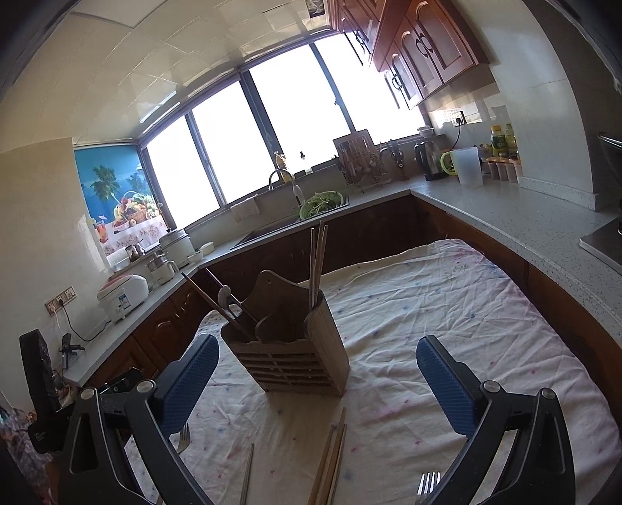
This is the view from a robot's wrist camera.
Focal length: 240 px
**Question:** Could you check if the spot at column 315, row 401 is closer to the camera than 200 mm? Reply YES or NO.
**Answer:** NO

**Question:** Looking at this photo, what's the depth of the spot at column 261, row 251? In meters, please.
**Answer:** Around 1.414 m.

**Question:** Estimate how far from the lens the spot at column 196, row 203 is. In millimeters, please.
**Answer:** Somewhere near 2113 mm.

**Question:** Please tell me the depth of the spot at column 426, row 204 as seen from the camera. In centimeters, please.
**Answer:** Somewhere near 98.1 cm.

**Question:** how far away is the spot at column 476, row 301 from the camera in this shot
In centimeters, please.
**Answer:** Around 34.5 cm.

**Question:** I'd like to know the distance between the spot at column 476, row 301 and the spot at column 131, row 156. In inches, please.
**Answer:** It comes to 112.5 in.

